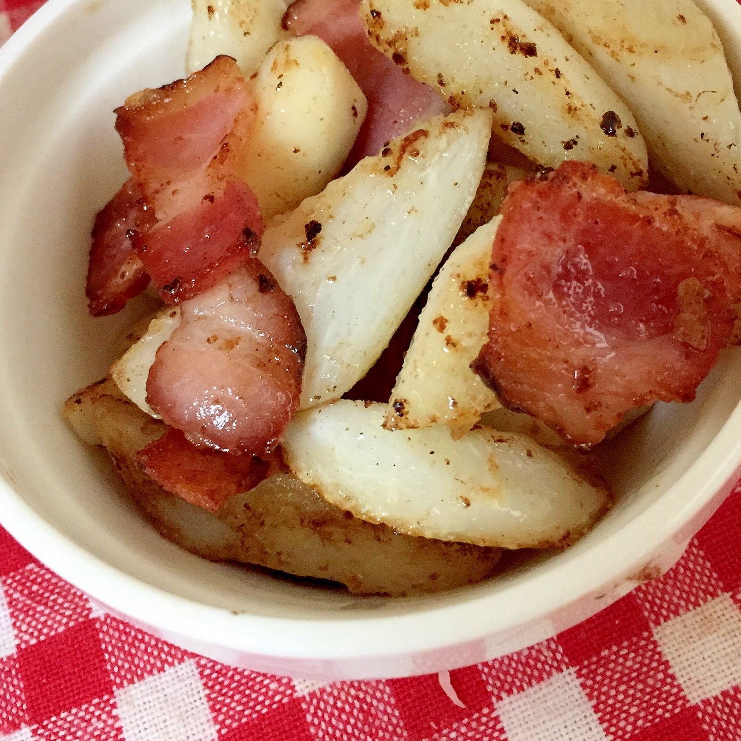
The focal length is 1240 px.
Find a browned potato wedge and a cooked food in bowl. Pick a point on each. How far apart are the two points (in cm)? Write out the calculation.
Browned potato wedge: at (273, 519), depth: about 16.0 cm
Cooked food in bowl: at (426, 242), depth: about 15.8 cm
Gap in the image plane: about 4.1 cm
Depth gap = 16.0 - 15.8 = 0.2 cm
Straight-line distance = sqrt(gap in the image plane^2 + depth gap^2) = sqrt(4.1^2 + 0.2^2) = 4.1 cm
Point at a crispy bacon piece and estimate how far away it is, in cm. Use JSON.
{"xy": [611, 296], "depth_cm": 14.6}
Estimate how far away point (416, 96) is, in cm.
17.7
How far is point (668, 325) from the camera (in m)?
0.14
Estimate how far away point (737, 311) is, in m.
0.14
